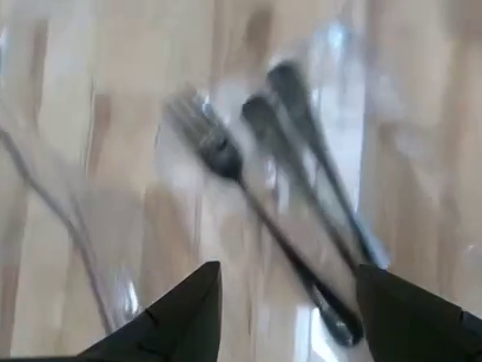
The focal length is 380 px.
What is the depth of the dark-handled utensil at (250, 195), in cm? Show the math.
Physical size ≈ 18.3 cm
Opposite edges: (176, 97), (359, 340)
Size in the image = √((359 - 176)² + (340 - 97)²) = 304 px
Distance = focal length × physical size / size in the image = 380 × 18.3 / 304 = 22.9 cm
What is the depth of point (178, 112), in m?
0.24
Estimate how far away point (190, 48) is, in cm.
24.3
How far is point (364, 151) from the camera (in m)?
0.22
